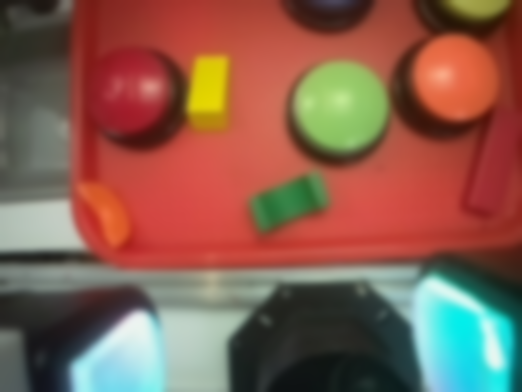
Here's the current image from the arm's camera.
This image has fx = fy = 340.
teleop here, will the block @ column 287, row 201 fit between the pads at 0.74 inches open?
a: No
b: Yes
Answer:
a: No
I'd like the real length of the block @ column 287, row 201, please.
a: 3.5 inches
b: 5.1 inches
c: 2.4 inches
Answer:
c: 2.4 inches
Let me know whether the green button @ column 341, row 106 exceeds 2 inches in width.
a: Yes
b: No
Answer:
a: Yes
